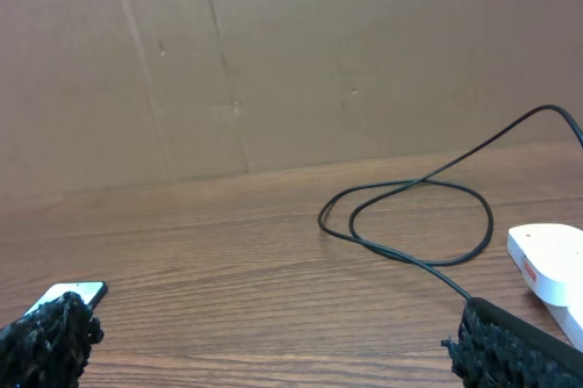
If the photo were mistakenly rotated 180 degrees and then flipped top-to-bottom, which side of centre would the phone at x=92, y=289 be on, right or left?
Answer: right
Would you disagree or agree with calling it a mistake to say the phone at x=92, y=289 is right of the gripper from the camera's view?
Answer: agree
